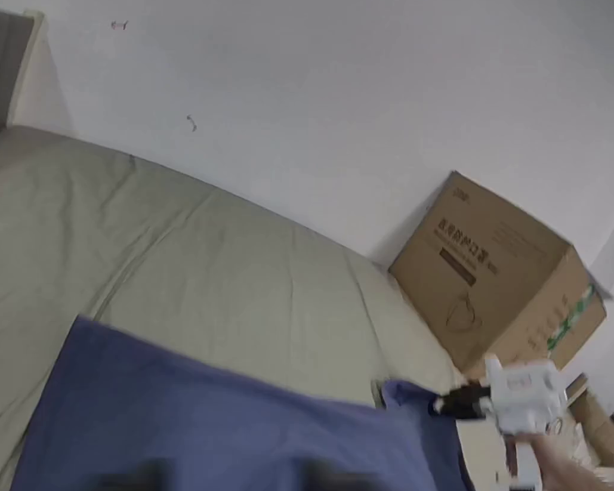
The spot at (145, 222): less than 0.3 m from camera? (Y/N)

N

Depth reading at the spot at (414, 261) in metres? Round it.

1.31 m

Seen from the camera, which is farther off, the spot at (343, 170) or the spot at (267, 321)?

the spot at (343, 170)

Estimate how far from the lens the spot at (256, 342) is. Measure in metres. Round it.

0.46 m

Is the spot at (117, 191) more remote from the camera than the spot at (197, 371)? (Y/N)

Y

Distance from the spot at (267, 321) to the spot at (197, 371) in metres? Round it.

0.20 m

